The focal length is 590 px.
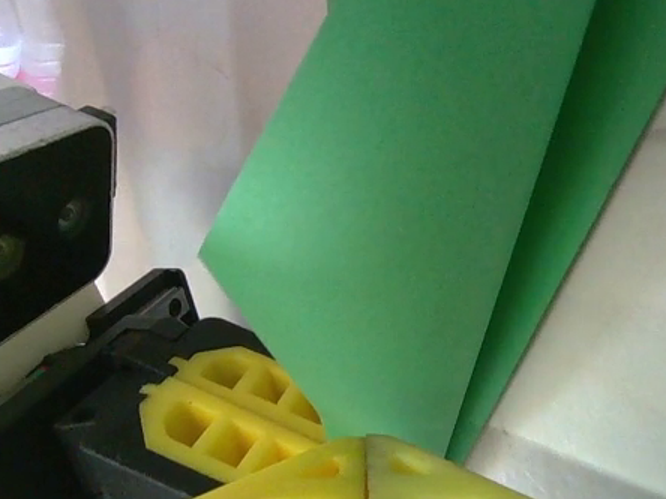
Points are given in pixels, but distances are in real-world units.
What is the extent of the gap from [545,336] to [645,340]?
0.058ft

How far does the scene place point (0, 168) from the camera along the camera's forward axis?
0.105 meters

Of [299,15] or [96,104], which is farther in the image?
[96,104]

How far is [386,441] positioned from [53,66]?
0.334 meters

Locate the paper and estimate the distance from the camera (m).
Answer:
(467, 152), 0.089 m

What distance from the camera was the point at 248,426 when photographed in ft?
0.428

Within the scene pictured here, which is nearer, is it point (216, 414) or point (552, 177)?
point (552, 177)

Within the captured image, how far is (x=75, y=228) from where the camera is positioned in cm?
12.9

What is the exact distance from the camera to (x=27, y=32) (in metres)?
0.377

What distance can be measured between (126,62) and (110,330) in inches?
4.86

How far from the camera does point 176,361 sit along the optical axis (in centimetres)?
14.5

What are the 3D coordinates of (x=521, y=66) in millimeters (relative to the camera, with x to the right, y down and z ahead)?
(26, -25, 79)

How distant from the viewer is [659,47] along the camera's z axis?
0.067 m

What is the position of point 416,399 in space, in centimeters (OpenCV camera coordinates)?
(1.6, 2.9, 11.3)

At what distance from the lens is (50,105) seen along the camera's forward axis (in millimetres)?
123

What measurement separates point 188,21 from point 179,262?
0.354 ft

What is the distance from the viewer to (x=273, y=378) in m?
0.147

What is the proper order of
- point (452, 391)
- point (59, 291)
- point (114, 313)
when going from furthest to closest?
point (114, 313) → point (59, 291) → point (452, 391)
